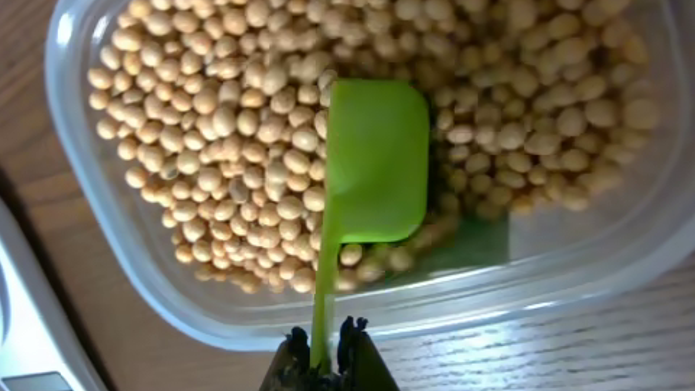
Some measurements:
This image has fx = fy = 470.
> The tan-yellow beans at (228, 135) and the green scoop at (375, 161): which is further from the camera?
the tan-yellow beans
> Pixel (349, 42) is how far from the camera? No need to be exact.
about 12 centimeters
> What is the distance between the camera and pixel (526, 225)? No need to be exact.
about 11 centimeters
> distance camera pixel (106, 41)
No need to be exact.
about 13 centimeters
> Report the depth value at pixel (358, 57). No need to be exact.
about 12 centimeters
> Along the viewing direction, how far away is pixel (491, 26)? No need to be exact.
about 11 centimeters
